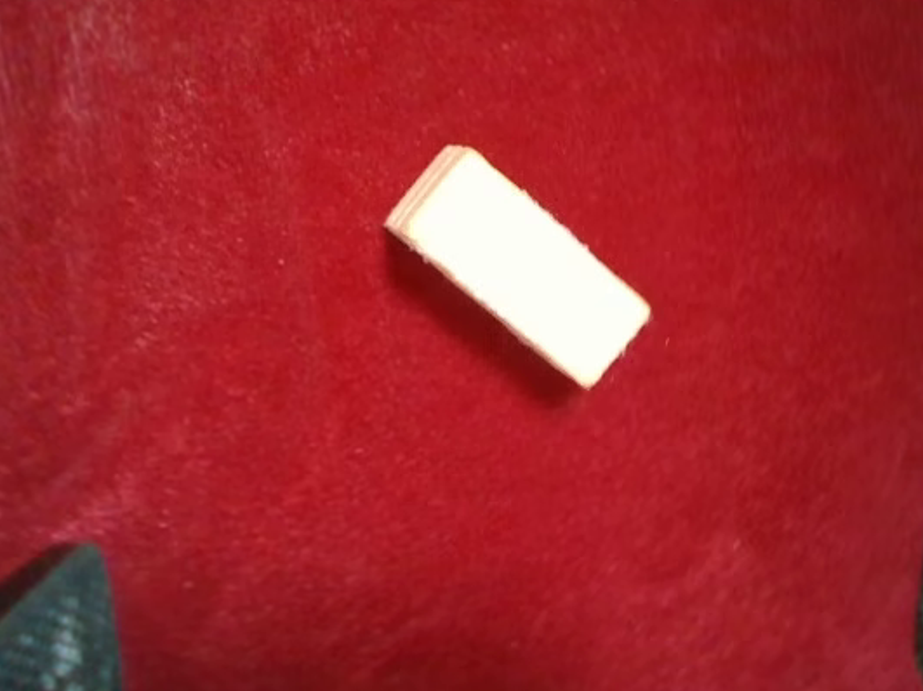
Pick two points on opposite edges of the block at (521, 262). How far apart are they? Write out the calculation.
Actual size: about 2.8 cm
Endpoints: (485, 307), (556, 220)
Apparent size = sqrt((556 - 485)^2 + (307 - 220)^2) = 112 px
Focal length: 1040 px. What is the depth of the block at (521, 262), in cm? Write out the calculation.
Distance from the camera = focal length * actual size / apparent size = 1040 * 2.8 / 112 = 26.0 cm
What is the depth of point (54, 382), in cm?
26.9
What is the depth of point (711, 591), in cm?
32.3
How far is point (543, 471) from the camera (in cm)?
30.3
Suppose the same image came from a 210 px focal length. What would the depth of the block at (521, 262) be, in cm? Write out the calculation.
Distance from the camera = focal length * actual size / apparent size = 210 * 2.8 / 112 = 5.2 cm
